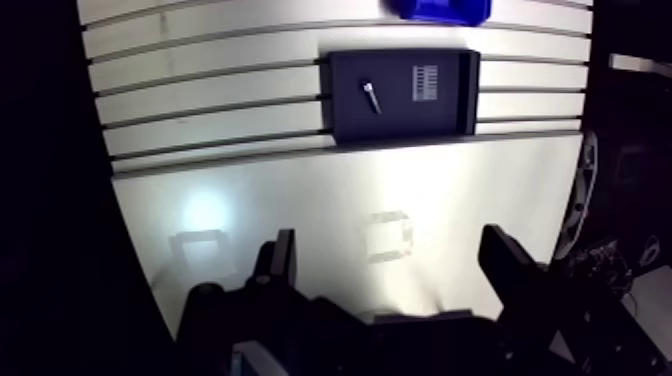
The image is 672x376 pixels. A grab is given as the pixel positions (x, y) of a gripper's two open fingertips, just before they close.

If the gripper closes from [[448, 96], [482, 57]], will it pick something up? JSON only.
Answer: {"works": true}

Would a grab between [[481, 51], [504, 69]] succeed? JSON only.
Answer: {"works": false, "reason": "misses"}

